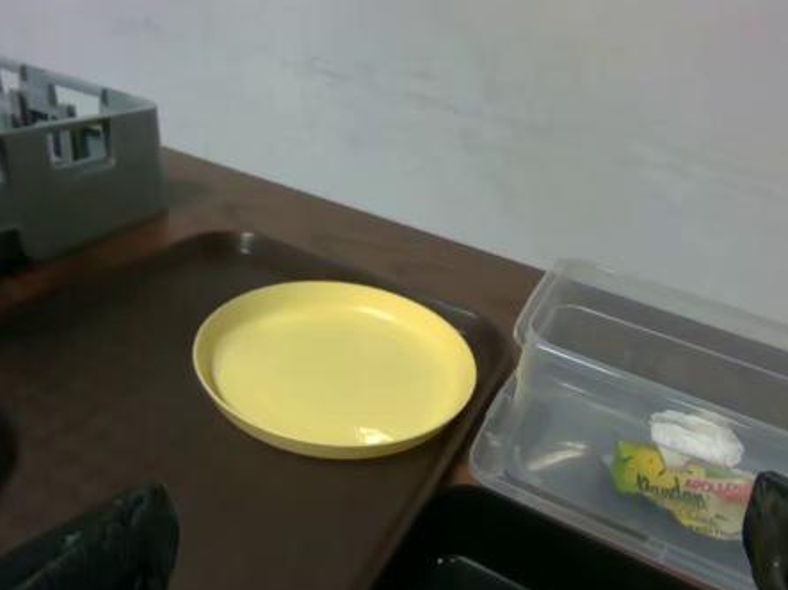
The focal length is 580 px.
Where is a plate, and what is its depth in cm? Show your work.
Pixel: (337, 370)
Endpoints: (196, 369), (475, 369)
Size in pixels = 475 - 196 = 279 px
Actual size ~ 18.3 cm
Depth = focal length * actual size / size in pixels = 580 * 18.3 / 279 = 38.0 cm
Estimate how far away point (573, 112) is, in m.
0.545
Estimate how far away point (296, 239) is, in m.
0.570
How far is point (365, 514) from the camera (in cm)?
29.9
